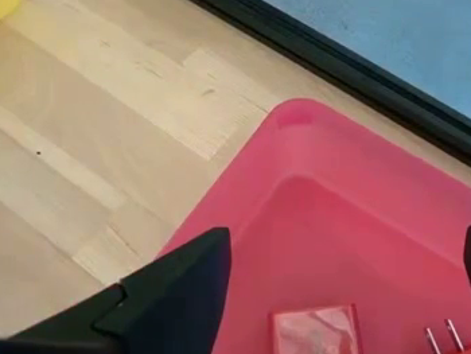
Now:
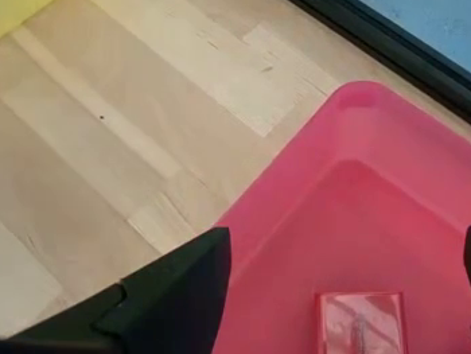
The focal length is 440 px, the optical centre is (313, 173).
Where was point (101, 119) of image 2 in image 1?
[38, 154]
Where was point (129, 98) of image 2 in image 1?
[67, 131]
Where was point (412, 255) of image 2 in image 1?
[364, 265]
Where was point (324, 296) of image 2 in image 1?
[278, 314]
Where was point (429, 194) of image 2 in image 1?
[376, 203]
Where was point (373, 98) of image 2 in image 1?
[310, 115]
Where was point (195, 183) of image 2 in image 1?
[141, 213]
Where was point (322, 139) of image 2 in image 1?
[265, 158]
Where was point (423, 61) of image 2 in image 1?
[361, 74]
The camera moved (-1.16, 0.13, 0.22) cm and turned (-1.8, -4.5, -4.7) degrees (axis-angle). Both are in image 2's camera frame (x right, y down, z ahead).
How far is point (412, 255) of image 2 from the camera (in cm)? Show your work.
Match in image 1: (364, 265)
Lens distortion: small
With the camera's turn undone = (364, 265) rotated by (1.8, 4.5, 4.7) degrees = (392, 257)
Disparity in x = 392 - 412 = -20 px
Pixels from centre = 392 - 313 = 79 px
Depth = (focal length · move right - pixels from centre · move ahead) / disparity = (440 · (-1.16) - 79 · 0.22) / (-20) = (-510.4 - 17.38) / (-20) = -527.78 / (-20) = 26.4 cm
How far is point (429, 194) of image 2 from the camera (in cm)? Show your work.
Match in image 1: (376, 203)
Lens distortion: small
With the camera's turn undone = (376, 203) rotated by (1.8, 4.5, 4.7) degrees = (409, 196)
Disparity in x = 409 - 429 = -20 px
Pixels from centre = 409 - 313 = 96 px
Depth = (focal length · move right - pixels from centre · move ahead) / disparity = (440 · (-1.16) - 96 · 0.22) / (-20) = (-510.4 - 21.12) / (-20) = -531.52 / (-20) = 26.6 cm
